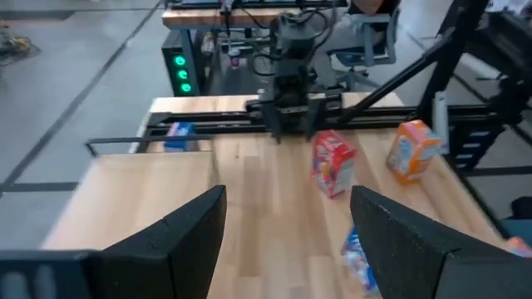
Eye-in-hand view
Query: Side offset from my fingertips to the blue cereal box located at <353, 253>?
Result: Right: 12.4 cm
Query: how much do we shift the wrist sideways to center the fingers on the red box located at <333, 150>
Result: Right: 11.0 cm
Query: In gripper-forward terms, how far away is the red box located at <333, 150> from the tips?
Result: 37.1 cm
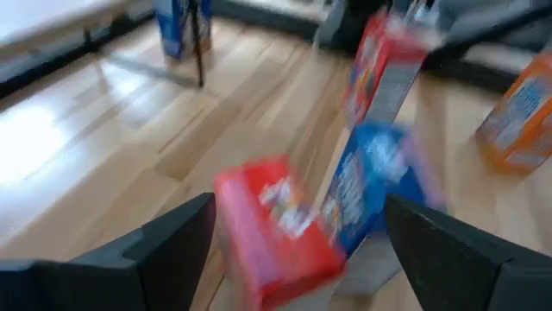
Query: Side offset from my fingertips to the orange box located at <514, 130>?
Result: Right: 25.9 cm
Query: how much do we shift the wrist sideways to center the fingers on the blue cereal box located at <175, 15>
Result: Left: 15.7 cm
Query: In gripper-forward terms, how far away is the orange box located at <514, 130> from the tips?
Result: 21.2 cm
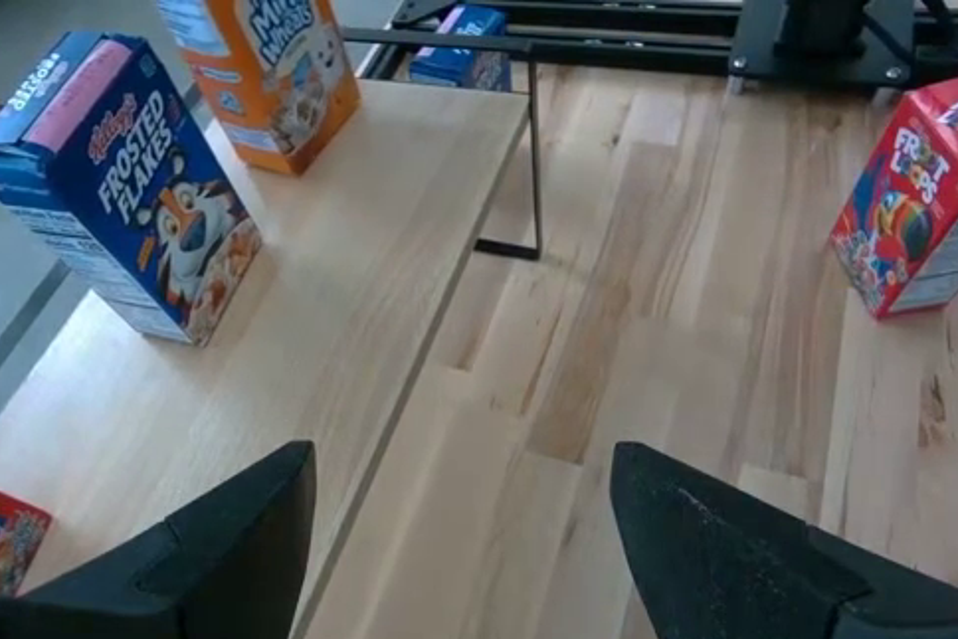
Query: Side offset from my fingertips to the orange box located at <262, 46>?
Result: Left: 8.5 cm
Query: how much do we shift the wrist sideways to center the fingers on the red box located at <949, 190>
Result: Right: 26.7 cm
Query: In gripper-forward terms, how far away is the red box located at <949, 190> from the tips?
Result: 24.5 cm
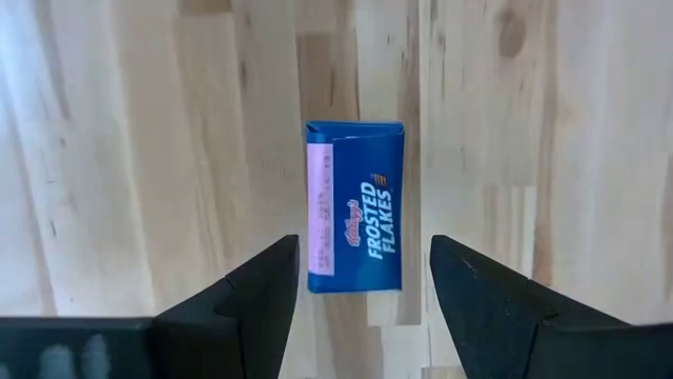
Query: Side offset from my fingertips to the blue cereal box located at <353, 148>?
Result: Left: 0.4 cm
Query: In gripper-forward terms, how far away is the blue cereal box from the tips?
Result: 3.4 cm
